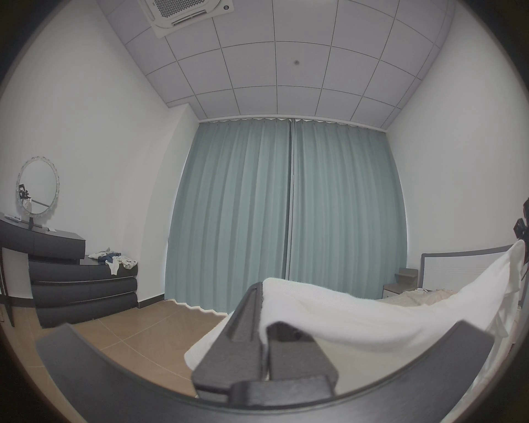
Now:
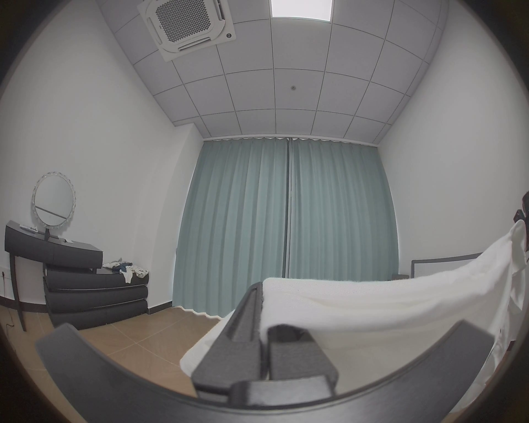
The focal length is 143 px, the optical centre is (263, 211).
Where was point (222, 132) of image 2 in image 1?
[218, 113]
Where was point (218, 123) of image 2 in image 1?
[214, 102]
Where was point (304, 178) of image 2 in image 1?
[307, 160]
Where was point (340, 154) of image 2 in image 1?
[347, 137]
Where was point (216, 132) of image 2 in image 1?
[213, 112]
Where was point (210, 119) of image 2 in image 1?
[206, 98]
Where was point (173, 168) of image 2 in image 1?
[165, 150]
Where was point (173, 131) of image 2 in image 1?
[166, 113]
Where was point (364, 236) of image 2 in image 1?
[372, 226]
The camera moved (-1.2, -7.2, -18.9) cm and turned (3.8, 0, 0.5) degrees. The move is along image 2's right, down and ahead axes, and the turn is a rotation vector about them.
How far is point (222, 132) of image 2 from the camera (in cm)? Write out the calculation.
In image 1: (218, 113)
Lens distortion: too large to triangulate
Estimated depth ≈ 231.4 cm
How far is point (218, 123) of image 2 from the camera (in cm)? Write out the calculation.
In image 1: (214, 102)
Lens distortion: too large to triangulate
Estimated depth ≈ 210.7 cm
